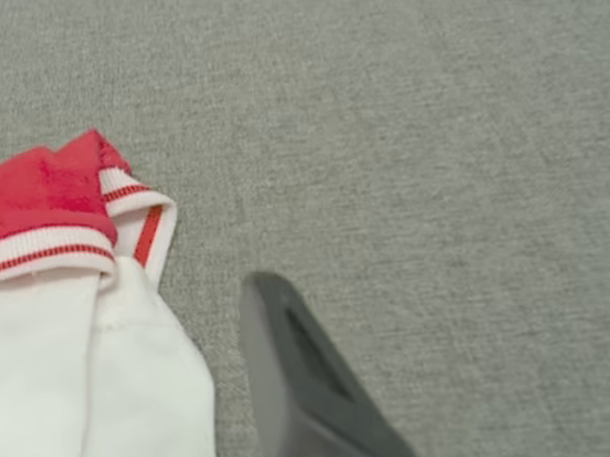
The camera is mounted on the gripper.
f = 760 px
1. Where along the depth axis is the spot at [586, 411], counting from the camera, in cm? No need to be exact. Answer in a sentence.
Looking through the camera, the spot at [586, 411] is about 16 cm away.
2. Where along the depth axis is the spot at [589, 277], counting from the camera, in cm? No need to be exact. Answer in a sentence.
Looking through the camera, the spot at [589, 277] is about 18 cm away.
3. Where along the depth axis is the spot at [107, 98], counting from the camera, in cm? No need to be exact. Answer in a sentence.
Looking through the camera, the spot at [107, 98] is about 22 cm away.
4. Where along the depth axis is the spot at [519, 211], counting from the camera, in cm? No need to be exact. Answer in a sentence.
Looking through the camera, the spot at [519, 211] is about 19 cm away.
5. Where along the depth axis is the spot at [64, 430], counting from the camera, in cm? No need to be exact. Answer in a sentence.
Looking through the camera, the spot at [64, 430] is about 14 cm away.
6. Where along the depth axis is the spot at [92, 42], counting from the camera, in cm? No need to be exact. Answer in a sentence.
Looking through the camera, the spot at [92, 42] is about 24 cm away.
